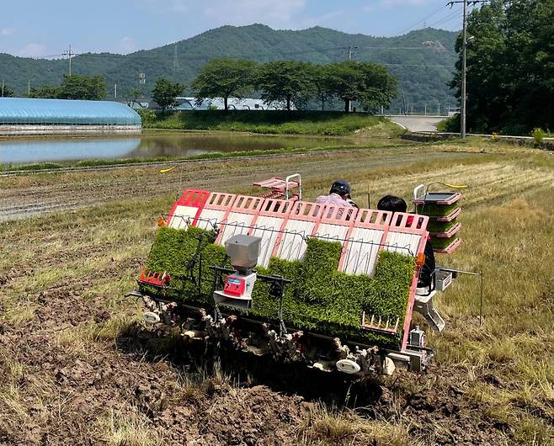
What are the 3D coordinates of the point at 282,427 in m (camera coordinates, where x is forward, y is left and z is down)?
(4.26, -0.04, 1.54)

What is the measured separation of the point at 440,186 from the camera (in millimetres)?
18812

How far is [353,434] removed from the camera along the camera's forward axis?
415 centimetres

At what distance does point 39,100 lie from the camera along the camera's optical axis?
5841 centimetres

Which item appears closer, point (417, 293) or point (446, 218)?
point (417, 293)

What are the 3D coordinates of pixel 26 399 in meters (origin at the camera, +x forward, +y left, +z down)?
(4.48, 1.97, 1.39)

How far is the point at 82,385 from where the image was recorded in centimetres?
475

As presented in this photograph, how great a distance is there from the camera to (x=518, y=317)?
6320mm

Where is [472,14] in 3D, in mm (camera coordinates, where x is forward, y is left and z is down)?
(67562, -23254, -24754)

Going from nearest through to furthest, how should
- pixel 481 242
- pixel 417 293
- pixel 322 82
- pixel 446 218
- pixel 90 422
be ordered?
pixel 90 422, pixel 417 293, pixel 446 218, pixel 481 242, pixel 322 82

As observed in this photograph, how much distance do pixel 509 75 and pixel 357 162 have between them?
123ft

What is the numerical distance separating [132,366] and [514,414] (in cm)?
325

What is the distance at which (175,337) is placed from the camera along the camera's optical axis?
227 inches

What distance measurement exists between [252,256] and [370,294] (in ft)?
3.30

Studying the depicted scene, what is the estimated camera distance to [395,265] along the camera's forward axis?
4570mm

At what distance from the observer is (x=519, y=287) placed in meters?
7.32

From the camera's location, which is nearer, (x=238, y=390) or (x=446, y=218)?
(x=238, y=390)

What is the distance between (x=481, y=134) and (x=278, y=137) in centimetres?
2028

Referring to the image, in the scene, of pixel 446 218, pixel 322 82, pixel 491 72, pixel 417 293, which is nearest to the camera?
pixel 417 293

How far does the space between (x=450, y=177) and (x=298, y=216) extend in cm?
1754

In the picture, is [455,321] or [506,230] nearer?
[455,321]

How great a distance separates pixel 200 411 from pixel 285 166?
22.3 meters

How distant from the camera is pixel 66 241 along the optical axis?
10.0 meters
